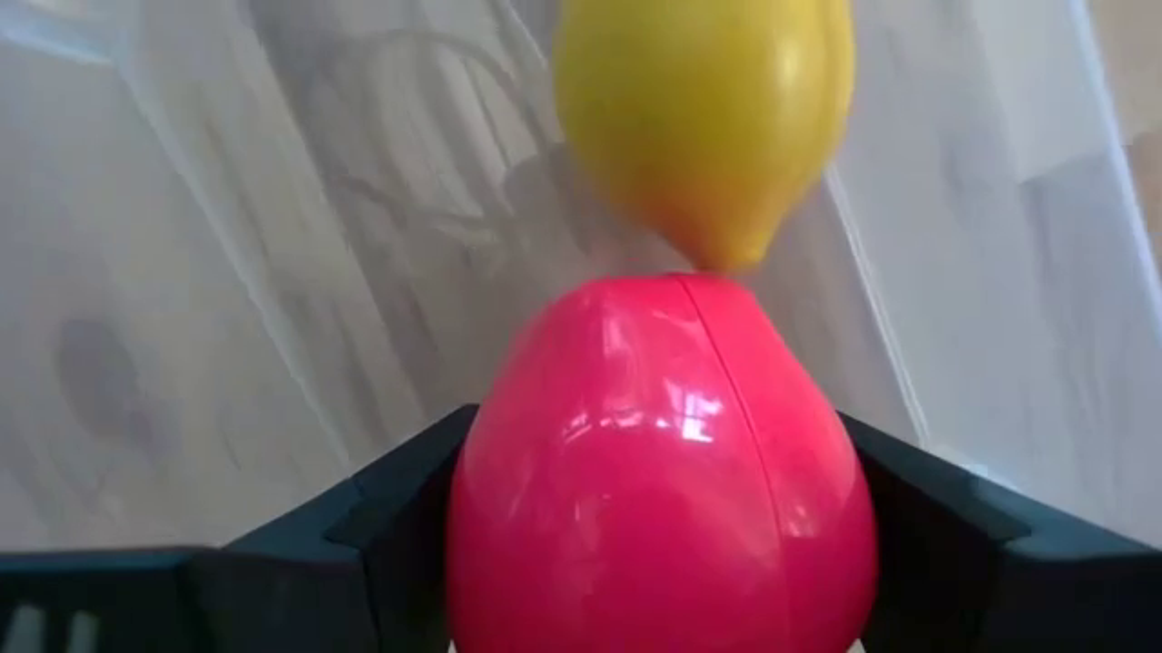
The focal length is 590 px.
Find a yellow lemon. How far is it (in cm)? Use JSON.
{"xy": [703, 82], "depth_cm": 7.7}
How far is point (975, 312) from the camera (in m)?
0.124
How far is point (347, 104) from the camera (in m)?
0.116
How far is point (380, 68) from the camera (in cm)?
11.4
